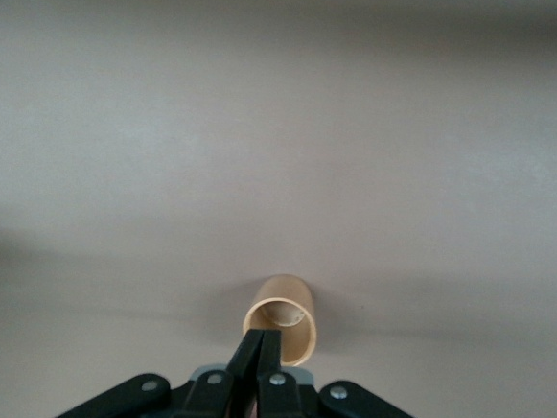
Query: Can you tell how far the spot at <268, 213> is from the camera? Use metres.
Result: 0.523 m.
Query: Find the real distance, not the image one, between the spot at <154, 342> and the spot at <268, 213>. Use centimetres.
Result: 25.4 cm.
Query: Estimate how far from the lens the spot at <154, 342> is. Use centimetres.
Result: 54.1 cm.
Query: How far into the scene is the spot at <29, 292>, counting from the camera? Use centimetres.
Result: 54.8 cm.
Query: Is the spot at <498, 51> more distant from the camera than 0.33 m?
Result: Yes.
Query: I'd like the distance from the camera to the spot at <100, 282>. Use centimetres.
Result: 54.1 cm.
